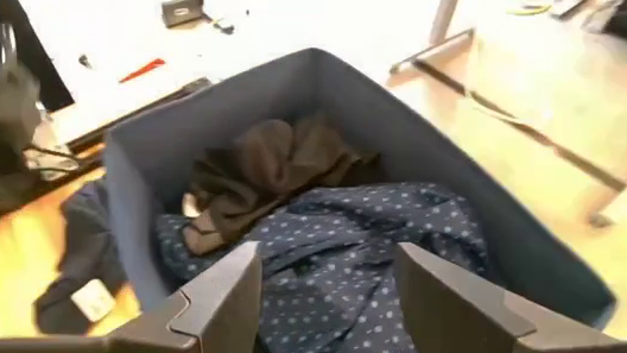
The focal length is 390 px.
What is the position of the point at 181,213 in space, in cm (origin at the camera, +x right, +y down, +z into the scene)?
(-16.2, 4.5, 45.9)

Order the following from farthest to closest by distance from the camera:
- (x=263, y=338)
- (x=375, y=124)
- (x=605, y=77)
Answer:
(x=605, y=77) → (x=375, y=124) → (x=263, y=338)

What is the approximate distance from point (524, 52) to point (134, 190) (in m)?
2.644

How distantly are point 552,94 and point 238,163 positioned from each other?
2320mm

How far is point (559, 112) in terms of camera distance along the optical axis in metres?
2.138

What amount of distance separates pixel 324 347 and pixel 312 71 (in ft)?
1.060

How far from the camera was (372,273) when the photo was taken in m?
0.314

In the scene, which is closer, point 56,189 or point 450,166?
point 450,166

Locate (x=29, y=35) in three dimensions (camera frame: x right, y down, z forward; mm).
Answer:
(-613, -305, 800)

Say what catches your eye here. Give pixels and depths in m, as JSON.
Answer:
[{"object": "speckled navy garment", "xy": [365, 269], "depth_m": 0.315}]

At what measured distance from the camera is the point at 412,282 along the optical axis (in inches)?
3.65

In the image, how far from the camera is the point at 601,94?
7.391ft

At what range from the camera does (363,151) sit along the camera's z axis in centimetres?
46.4

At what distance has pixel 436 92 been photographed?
216.4cm

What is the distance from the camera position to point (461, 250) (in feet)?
1.094

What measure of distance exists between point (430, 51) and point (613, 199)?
1.185m

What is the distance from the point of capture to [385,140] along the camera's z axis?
1.434 ft

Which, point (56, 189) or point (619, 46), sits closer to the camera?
point (56, 189)
